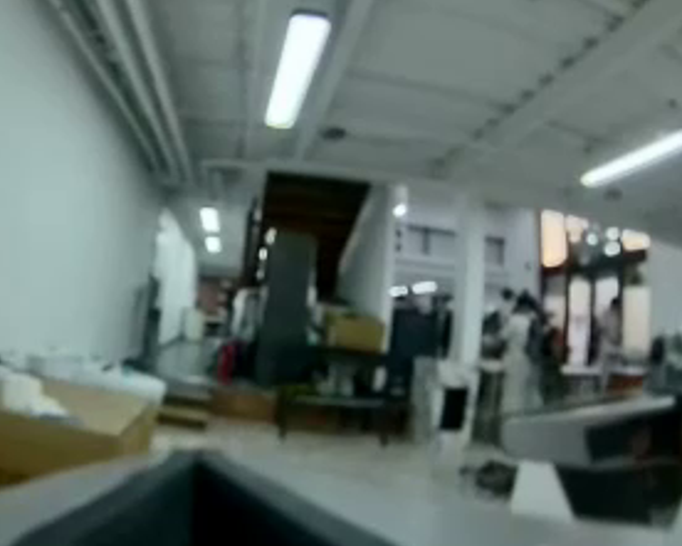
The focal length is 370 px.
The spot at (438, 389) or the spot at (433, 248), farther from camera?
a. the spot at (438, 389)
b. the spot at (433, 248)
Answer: b.
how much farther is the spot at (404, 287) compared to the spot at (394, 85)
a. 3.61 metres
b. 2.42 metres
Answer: b.
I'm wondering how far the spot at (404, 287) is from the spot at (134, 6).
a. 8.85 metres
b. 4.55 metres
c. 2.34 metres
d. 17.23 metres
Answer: b.
